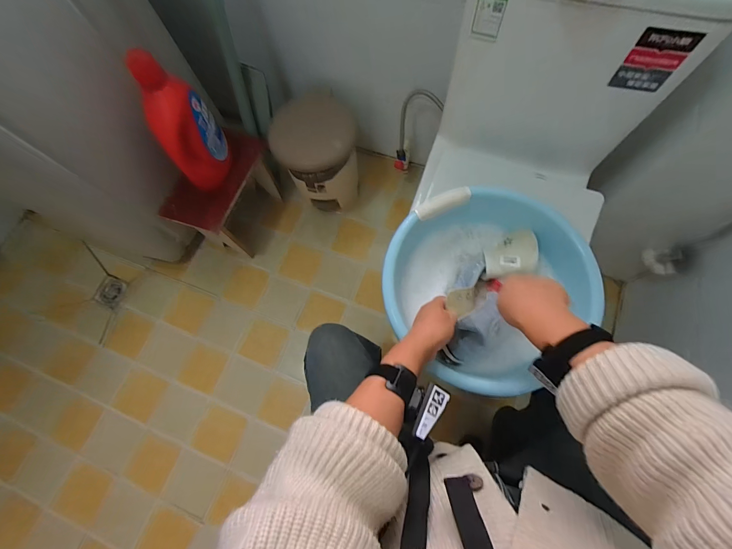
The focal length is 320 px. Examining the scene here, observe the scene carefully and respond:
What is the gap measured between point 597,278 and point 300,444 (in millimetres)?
525

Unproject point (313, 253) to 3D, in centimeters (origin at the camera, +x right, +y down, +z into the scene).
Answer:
(-20.3, -8.2, 121.3)

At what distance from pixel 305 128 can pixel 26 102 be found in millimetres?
637

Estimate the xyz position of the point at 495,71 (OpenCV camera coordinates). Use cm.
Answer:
(30.4, -47.5, 74.0)

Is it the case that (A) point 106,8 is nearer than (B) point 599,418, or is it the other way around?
(B) point 599,418

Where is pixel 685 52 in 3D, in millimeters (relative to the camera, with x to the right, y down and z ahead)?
(485, -337, 478)

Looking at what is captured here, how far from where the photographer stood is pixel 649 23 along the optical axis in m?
0.46

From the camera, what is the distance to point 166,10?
824 millimetres

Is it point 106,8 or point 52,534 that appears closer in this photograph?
point 106,8

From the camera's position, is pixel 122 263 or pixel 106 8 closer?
pixel 106 8

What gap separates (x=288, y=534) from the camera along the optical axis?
0.788 ft

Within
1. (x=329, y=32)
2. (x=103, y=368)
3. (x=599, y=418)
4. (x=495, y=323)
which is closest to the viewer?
(x=599, y=418)

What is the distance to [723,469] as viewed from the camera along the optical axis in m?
0.22

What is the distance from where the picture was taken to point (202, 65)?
97.2 cm

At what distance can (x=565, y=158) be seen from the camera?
2.492 feet

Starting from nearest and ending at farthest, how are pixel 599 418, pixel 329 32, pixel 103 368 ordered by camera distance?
1. pixel 599 418
2. pixel 329 32
3. pixel 103 368

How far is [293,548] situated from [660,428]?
11.79 inches

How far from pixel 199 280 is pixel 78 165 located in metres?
0.54

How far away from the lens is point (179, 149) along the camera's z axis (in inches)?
31.21

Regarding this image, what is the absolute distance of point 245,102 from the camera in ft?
3.20

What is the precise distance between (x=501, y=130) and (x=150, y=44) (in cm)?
93.0

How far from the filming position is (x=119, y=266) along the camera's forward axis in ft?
3.99

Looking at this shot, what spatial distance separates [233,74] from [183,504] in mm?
1263
